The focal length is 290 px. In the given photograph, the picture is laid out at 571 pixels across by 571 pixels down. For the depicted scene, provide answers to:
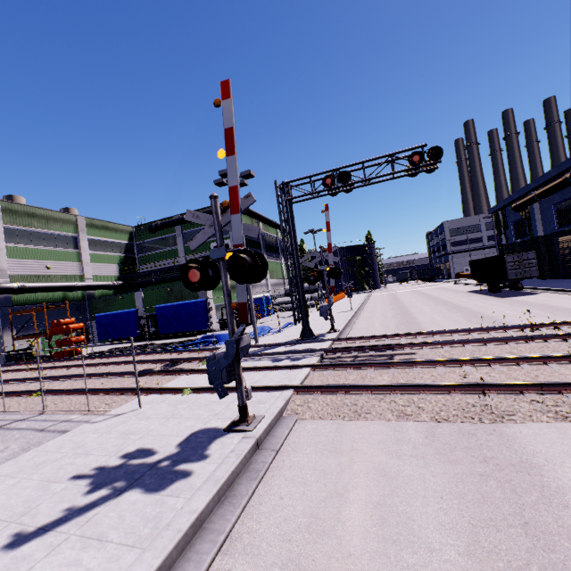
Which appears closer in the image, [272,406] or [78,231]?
[272,406]

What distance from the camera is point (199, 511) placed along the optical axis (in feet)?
12.7

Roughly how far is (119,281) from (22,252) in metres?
10.0

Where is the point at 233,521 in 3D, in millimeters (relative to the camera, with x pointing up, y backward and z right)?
(-3211, -3885, -710)

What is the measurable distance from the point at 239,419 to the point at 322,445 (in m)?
1.87

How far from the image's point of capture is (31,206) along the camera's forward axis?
2897cm

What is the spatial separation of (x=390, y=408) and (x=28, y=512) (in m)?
6.69

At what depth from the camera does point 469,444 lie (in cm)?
492

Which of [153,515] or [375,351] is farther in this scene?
[375,351]

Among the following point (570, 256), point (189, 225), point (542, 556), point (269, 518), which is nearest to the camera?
point (542, 556)

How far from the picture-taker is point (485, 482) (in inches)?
159

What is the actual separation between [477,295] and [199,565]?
31507 mm

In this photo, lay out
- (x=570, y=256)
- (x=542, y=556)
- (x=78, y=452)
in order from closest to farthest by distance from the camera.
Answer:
(x=542, y=556) → (x=78, y=452) → (x=570, y=256)

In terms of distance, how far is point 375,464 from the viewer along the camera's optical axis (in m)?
4.75

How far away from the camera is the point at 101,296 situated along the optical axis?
1372 inches

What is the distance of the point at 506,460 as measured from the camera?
4.40 metres

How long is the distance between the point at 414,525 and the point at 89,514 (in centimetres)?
447

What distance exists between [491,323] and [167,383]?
50.5ft

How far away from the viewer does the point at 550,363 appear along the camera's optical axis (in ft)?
25.0

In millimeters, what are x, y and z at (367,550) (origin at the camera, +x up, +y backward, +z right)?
(-3029, -3258, 932)

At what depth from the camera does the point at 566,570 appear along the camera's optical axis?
277cm

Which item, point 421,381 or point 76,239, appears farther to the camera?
point 76,239

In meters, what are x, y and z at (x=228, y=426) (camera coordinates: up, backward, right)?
(-3.06, -6.21, -1.23)
